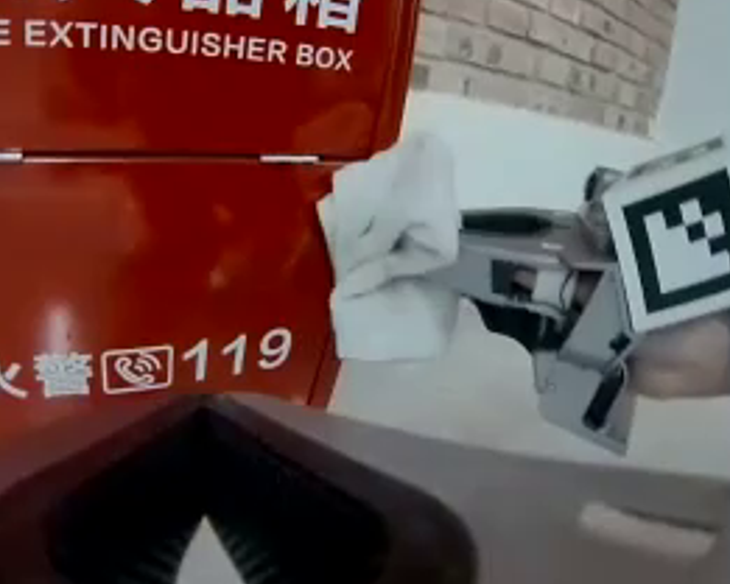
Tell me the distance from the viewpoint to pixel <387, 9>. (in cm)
Around 21.9 centimetres.
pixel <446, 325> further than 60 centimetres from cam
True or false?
False.
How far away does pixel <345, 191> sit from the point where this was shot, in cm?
Around 26.0 centimetres.
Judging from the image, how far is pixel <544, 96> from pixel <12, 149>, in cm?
Around 89.5 centimetres.
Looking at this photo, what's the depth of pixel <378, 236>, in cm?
Around 25.7 centimetres.
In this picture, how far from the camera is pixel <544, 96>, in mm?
Around 800 millimetres.
